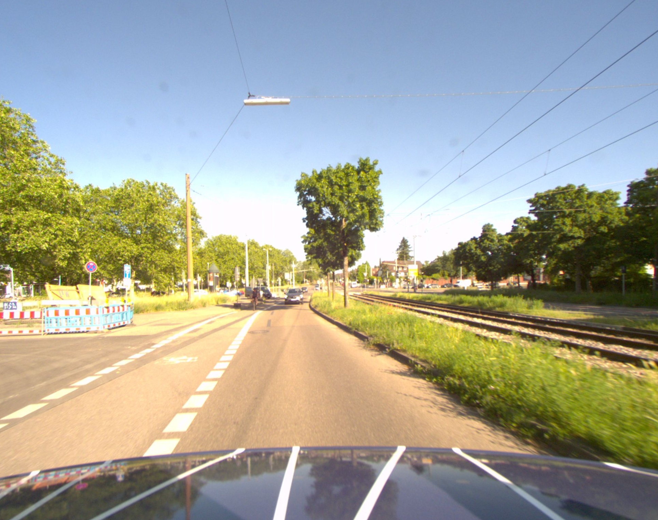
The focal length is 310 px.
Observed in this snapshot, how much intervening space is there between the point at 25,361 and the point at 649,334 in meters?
18.0

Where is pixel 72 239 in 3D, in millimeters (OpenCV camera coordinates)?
(-22324, -1782, 25042)

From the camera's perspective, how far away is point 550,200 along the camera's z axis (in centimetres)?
3663

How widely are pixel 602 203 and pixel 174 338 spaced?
45153 mm

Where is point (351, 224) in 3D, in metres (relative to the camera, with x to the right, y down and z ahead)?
(0.99, -1.71, 16.14)

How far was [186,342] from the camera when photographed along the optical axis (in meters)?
9.65

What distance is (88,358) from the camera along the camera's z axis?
7.36m

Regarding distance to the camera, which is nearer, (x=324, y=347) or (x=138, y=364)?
(x=138, y=364)

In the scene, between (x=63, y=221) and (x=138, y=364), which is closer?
(x=138, y=364)

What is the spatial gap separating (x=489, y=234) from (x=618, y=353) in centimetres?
5276

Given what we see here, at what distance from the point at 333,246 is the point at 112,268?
34.9 meters

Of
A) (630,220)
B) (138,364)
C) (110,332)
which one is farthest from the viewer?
(630,220)

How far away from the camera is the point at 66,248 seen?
78.7 ft

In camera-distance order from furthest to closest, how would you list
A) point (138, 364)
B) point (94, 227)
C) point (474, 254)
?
point (474, 254), point (94, 227), point (138, 364)

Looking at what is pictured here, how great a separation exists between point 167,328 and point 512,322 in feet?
51.7

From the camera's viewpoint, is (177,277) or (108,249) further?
(177,277)

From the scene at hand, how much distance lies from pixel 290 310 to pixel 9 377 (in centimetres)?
1709

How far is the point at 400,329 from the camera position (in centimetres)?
926

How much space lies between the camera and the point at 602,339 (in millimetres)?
10696

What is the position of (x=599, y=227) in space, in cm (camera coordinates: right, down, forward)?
(2567, -284, 3353)

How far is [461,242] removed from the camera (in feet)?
198

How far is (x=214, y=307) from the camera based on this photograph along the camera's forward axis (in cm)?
2489

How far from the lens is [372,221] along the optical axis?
1693cm
